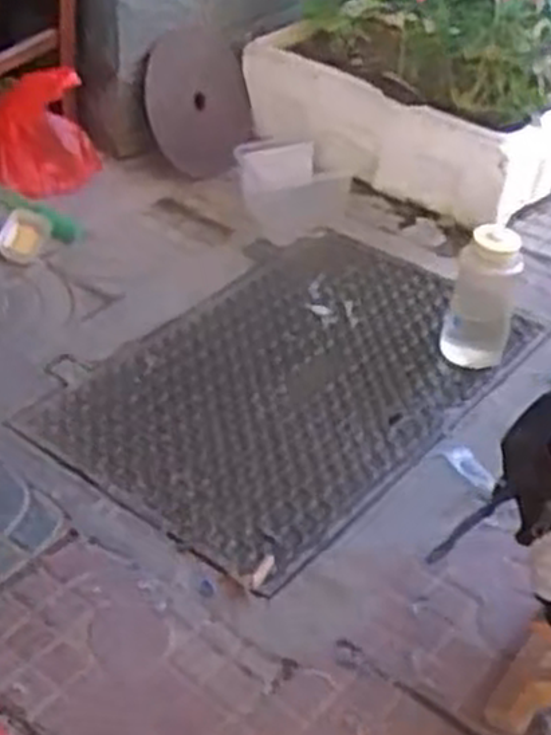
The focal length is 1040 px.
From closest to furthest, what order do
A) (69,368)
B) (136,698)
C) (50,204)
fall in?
(136,698) < (69,368) < (50,204)

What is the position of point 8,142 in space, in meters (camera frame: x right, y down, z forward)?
(-0.448, -0.378, 1.713)

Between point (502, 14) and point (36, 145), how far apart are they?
811 mm

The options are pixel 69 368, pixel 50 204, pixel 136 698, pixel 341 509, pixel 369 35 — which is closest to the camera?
pixel 136 698

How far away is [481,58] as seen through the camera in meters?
1.866

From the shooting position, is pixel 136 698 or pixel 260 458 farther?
pixel 260 458

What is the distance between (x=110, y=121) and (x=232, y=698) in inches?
44.89

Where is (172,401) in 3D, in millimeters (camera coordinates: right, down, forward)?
(-144, 47, 1439)

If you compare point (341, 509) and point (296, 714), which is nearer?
point (296, 714)

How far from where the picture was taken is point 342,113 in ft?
6.244

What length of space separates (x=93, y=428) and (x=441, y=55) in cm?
99.7

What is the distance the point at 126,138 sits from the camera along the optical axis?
1909 mm

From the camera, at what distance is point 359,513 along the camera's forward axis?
4.294 feet

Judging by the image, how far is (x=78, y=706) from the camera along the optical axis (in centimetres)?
104.4

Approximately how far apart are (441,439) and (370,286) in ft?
1.168

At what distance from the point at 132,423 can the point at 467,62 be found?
0.957m

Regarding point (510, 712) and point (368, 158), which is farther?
point (368, 158)

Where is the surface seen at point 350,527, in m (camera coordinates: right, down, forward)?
(0.090, 0.195, 1.287)

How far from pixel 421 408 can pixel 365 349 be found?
14.1cm

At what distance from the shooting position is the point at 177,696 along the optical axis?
1069 mm

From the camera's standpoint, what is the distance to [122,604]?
115.5 centimetres

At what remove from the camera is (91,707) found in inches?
41.11

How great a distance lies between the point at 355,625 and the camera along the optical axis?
3.807 ft
